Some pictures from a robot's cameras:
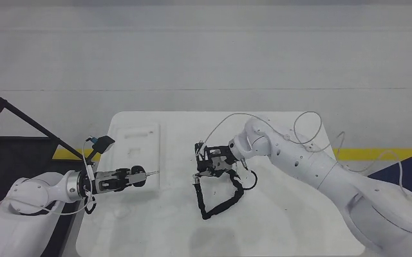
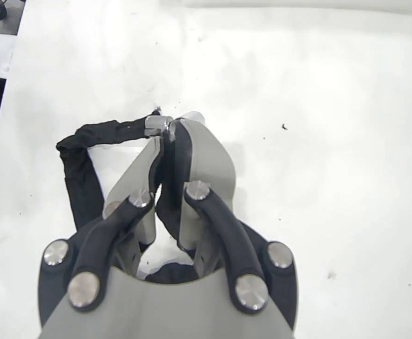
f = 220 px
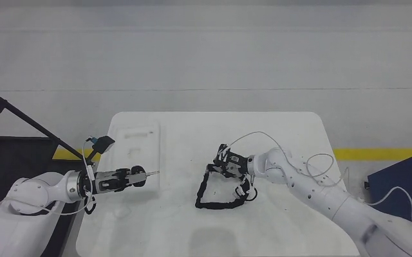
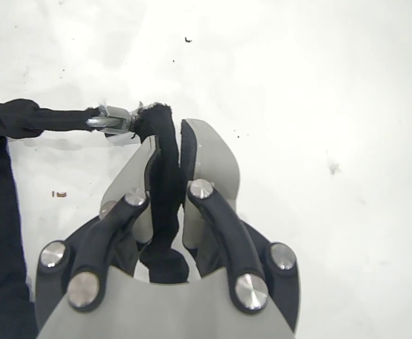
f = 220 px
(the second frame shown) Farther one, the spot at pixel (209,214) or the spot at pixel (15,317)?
The spot at pixel (15,317), I'd say.
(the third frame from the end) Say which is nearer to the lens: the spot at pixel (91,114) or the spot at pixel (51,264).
The spot at pixel (51,264) is the nearer one.
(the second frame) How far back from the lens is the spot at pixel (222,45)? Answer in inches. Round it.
About 9 inches from the camera.
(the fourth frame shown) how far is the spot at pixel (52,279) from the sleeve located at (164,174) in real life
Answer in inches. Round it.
2 inches or so.
